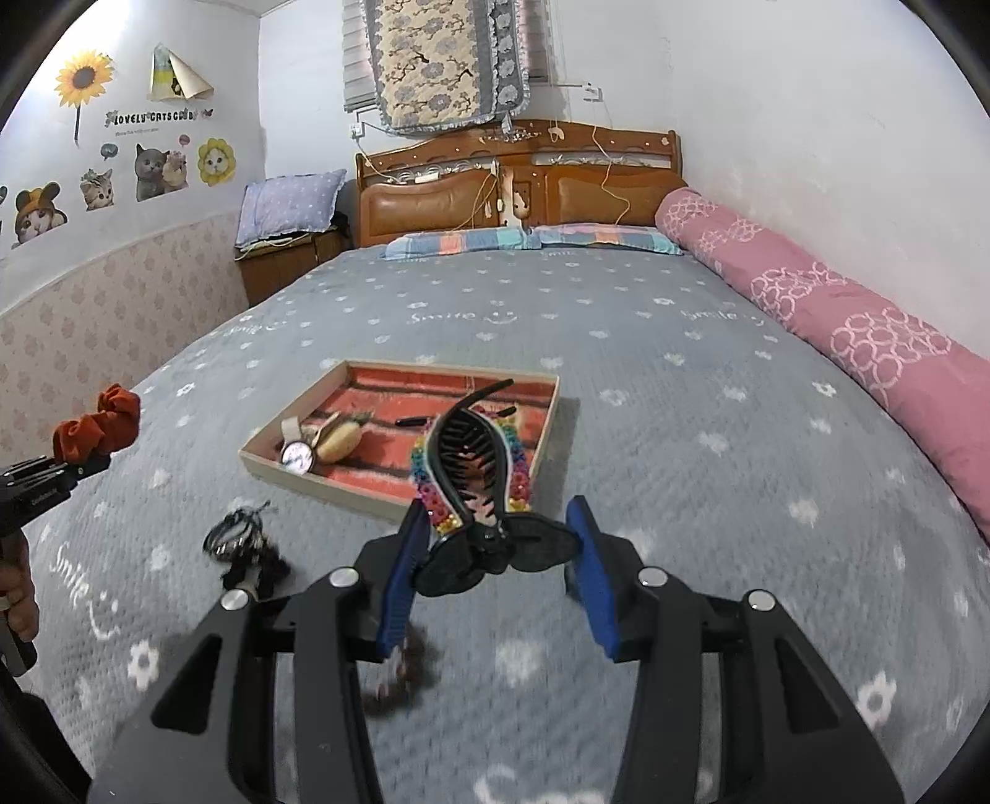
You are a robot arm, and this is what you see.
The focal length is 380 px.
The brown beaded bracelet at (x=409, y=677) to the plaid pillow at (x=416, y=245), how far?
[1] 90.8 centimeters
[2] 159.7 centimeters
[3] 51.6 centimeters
2
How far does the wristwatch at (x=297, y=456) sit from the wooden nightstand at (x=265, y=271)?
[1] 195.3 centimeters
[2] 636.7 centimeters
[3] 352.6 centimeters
1
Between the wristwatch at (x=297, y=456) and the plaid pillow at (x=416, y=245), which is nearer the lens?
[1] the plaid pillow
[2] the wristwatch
2
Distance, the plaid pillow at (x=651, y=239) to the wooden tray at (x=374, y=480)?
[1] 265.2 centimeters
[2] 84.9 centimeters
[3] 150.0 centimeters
3
